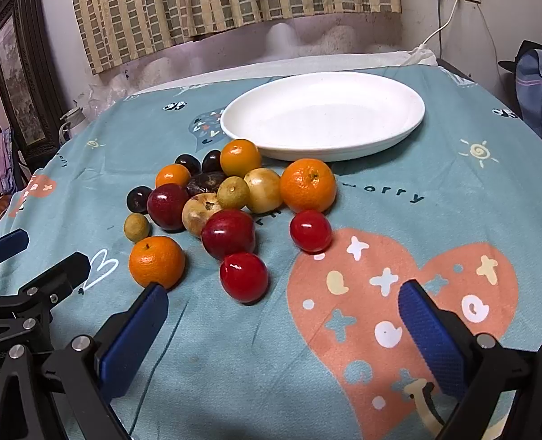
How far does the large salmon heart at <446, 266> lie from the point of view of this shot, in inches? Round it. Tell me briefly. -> The depth of the large salmon heart at <446, 266> is 6 in.
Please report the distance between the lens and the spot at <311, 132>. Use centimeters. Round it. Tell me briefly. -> The spot at <311, 132> lies at roughly 32 cm from the camera.
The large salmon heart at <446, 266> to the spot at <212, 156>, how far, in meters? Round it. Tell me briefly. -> The distance from the large salmon heart at <446, 266> to the spot at <212, 156> is 0.23 m.
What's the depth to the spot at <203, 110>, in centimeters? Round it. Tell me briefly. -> From the lens, the spot at <203, 110> is about 45 cm away.
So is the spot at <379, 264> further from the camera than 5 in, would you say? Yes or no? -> yes
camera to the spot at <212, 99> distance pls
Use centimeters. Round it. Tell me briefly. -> Measured from the camera, the spot at <212, 99> is 49 cm away.
